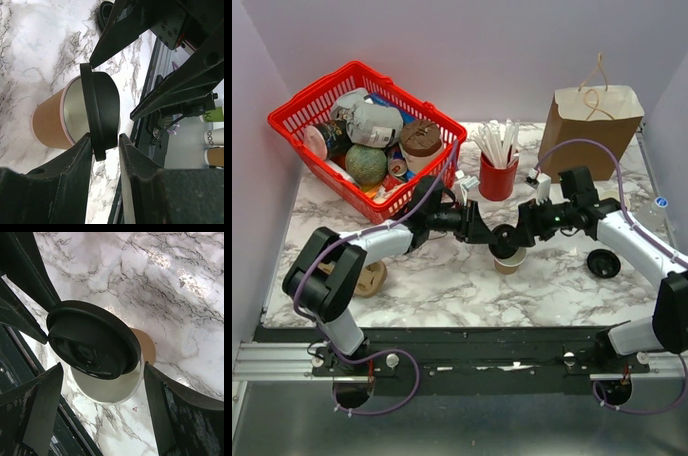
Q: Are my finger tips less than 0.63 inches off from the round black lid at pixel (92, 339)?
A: No
